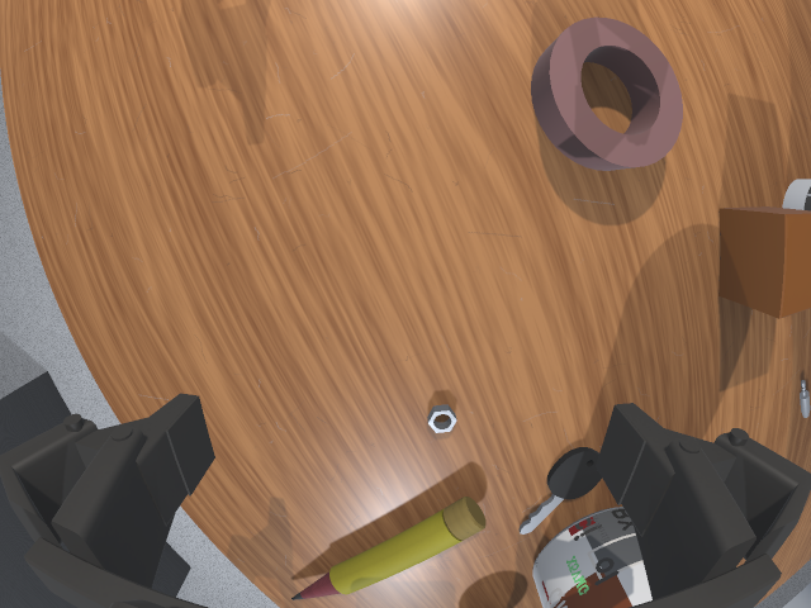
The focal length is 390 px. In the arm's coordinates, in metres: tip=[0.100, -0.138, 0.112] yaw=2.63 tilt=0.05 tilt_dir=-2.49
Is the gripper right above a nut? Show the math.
Nut: pixel (444, 424)
Spot straight below the gripper: (404, 346)
Offset right in the image: about 0.016 m
Offset up in the image: about -0.032 m
Image right, in the arm's axes = (cos(yaw), sin(yaw)) = (cos(2.63), sin(2.63)) = (-0.872, 0.490)
Image up, in the arm's axes = (-sin(yaw), cos(yaw)) = (-0.490, -0.872)
Move = offset right * image right + offset up * image up = 0.016 * (-0.872, 0.490) + (-0.032) * (-0.490, -0.872) = (0.002, 0.036) m
Target = tip + move = (0.100, -0.138) + (0.002, 0.036) = (0.102, -0.102) m
Distance to move = sqrt(0.002^2 + 0.036^2) = 0.036 m
Lined up (within 0.02 m)? 0.036 >= 0.02, so no
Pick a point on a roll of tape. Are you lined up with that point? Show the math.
Roll of tape: pixel (640, 82)
Spot straight below the gripper: (404, 346)
Offset right in the image: about 0.084 m
Offset up in the image: about 0.102 m
Image right, in the arm's axes = (cos(yaw), sin(yaw)) = (cos(2.63), sin(2.63)) = (-0.872, 0.490)
Image up, in the arm's axes = (-sin(yaw), cos(yaw)) = (-0.490, -0.872)
Move = offset right * image right + offset up * image up = 0.084 * (-0.872, 0.490) + 0.102 * (-0.490, -0.872) = (-0.123, -0.048) m
Target = tip + move = (0.100, -0.138) + (-0.123, -0.048) = (-0.023, -0.186) m
Distance to move = sqrt((-0.123)^2 + (-0.048)^2) = 0.132 m
Lined up (within 0.02 m)? 0.132 >= 0.02, so no
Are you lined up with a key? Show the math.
Key: pixel (567, 483)
Spot straight below the gripper: (404, 346)
Offset right in the image: about 0.075 m
Offset up in the image: about -0.067 m
Image right, in the arm's axes = (cos(yaw), sin(yaw)) = (cos(2.63), sin(2.63)) = (-0.872, 0.490)
Image up, in the arm's axes = (-sin(yaw), cos(yaw)) = (-0.490, -0.872)
Move = offset right * image right + offset up * image up = 0.075 * (-0.872, 0.490) + (-0.067) * (-0.490, -0.872) = (-0.033, 0.095) m
Target = tip + move = (0.100, -0.138) + (-0.033, 0.095) = (0.067, -0.043) m
Distance to move = sqrt((-0.033)^2 + 0.095^2) = 0.101 m
Lined up (within 0.02 m)? 0.101 >= 0.02, so no
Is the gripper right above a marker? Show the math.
Marker: pixel (401, 550)
Spot straight below the gripper: (404, 346)
Offset right in the image: about 0.001 m
Offset up in the image: about -0.095 m
Image right, in the arm's axes = (cos(yaw), sin(yaw)) = (cos(2.63), sin(2.63)) = (-0.872, 0.490)
Image up, in the arm's axes = (-sin(yaw), cos(yaw)) = (-0.490, -0.872)
Move = offset right * image right + offset up * image up = 0.001 * (-0.872, 0.490) + (-0.095) * (-0.490, -0.872) = (0.046, 0.083) m
Target = tip + move = (0.100, -0.138) + (0.046, 0.083) = (0.146, -0.055) m
Distance to move = sqrt(0.046^2 + 0.083^2) = 0.095 m
Lined up (within 0.02 m)? 0.095 >= 0.02, so no
